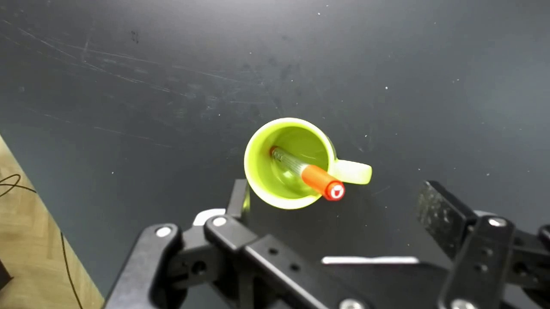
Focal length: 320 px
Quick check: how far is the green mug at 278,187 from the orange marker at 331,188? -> 11.6 cm
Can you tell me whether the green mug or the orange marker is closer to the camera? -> the orange marker
